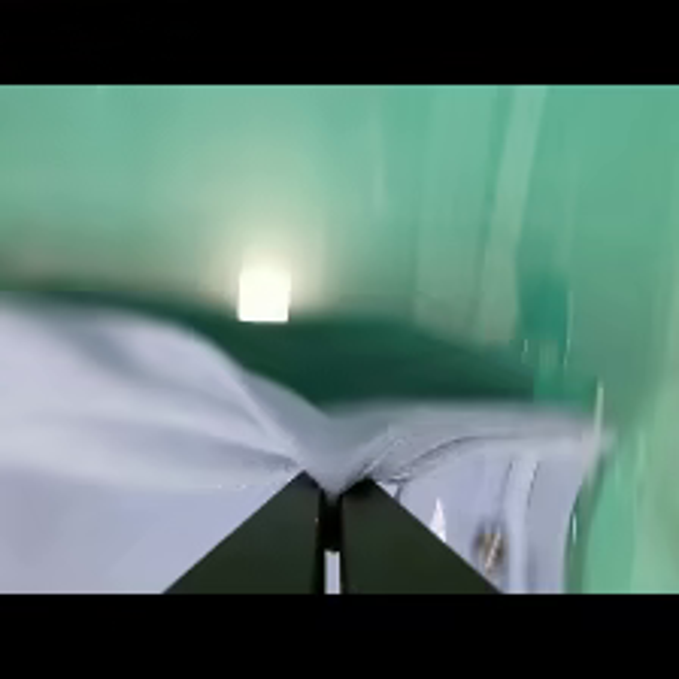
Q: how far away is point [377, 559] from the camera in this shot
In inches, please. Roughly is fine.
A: 5
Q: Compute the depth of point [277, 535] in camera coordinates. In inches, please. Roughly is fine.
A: 5
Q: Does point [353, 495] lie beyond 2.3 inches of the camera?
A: yes
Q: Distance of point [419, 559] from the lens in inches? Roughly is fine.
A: 5
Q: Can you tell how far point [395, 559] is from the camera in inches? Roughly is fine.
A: 5
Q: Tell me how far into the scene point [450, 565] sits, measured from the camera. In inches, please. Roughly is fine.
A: 4
